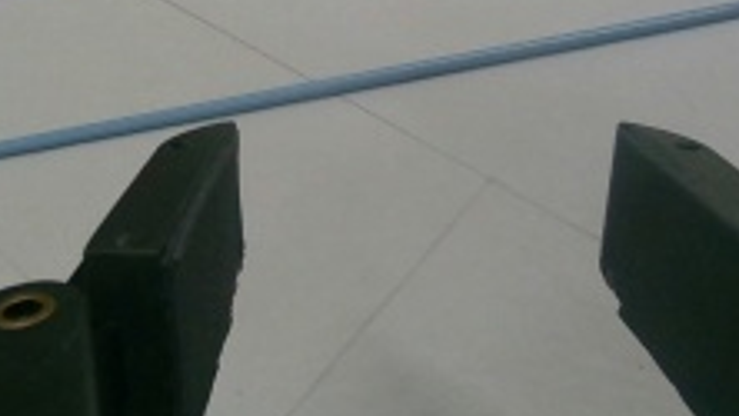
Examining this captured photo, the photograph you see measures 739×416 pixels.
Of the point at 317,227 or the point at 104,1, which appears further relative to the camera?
the point at 104,1

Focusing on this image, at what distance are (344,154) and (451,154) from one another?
2.9cm

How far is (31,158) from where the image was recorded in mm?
206

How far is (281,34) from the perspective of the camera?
22.4 centimetres

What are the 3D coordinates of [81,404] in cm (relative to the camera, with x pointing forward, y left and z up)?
(5.6, 2.2, -1.5)

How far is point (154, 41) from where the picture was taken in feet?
0.75

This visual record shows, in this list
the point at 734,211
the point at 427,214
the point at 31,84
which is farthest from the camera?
the point at 31,84

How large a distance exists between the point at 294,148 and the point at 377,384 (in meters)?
0.07

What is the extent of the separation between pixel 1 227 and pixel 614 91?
0.17 m

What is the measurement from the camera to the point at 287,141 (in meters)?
0.20

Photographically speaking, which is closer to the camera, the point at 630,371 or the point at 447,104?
the point at 630,371

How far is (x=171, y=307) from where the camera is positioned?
70mm

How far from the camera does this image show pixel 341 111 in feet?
0.67

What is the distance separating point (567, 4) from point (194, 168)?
0.17 m

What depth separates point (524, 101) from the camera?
0.656ft

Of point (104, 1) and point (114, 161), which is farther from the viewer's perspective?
point (104, 1)

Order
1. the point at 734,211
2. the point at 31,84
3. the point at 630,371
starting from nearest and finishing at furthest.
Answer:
the point at 734,211 → the point at 630,371 → the point at 31,84

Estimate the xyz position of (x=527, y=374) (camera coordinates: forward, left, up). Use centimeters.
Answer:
(15.9, -3.4, -3.5)

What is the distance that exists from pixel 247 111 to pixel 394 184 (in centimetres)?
5.0

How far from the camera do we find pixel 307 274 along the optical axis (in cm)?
17.7

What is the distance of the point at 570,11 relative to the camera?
0.22m

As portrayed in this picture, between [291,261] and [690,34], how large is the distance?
13.3 cm

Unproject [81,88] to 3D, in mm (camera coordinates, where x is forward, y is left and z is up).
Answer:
(220, 89, 37)
